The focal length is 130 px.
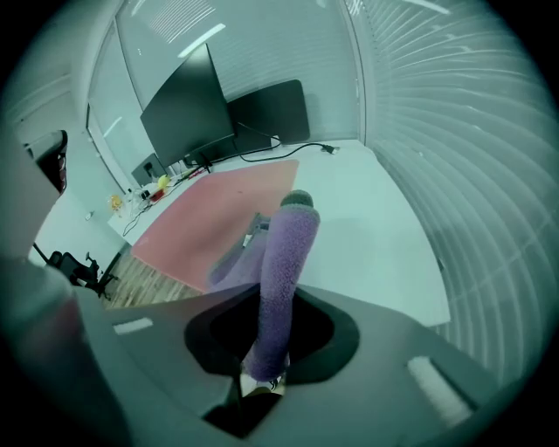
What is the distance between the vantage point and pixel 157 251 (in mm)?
254

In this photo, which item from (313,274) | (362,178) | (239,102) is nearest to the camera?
(313,274)

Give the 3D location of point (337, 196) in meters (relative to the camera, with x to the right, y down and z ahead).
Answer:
(0.112, -0.045, 0.237)

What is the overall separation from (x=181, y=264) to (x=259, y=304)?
20.7 cm

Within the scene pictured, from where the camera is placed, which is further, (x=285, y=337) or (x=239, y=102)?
(x=239, y=102)

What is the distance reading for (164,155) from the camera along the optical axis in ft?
1.972

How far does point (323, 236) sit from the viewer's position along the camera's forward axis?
18.6 cm

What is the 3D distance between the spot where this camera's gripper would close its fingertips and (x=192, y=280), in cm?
15.4

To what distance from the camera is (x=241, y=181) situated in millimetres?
384

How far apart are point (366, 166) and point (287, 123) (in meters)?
0.369

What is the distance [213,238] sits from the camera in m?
0.234

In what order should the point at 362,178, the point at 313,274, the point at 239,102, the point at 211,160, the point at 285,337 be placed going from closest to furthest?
the point at 285,337 < the point at 313,274 < the point at 362,178 < the point at 239,102 < the point at 211,160

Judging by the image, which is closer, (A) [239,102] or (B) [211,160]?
(A) [239,102]

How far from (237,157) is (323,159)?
46.6 cm

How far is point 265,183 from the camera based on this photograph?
33.2cm

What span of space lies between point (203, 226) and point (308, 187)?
9.72 inches

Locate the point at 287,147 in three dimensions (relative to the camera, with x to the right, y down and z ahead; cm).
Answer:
(4.1, -31.4, 52.8)

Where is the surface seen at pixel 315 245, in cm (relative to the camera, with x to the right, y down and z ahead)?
(5.2, 3.5, 18.0)

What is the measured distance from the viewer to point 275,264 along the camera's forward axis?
8.5 cm

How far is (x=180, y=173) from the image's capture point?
893 millimetres

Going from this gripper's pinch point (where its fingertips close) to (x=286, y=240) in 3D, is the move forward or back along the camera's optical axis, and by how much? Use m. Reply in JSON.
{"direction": "back", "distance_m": 0.025}

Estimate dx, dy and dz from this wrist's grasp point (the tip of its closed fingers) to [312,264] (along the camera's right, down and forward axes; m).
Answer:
(0.051, 0.002, 0.056)

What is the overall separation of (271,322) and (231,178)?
43.5 cm

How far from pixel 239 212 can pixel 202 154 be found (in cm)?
58.7

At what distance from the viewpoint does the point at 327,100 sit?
395 mm

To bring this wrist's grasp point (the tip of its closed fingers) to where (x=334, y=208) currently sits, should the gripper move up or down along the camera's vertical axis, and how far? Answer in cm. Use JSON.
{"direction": "up", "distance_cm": 7.5}

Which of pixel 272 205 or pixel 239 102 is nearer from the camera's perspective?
pixel 272 205
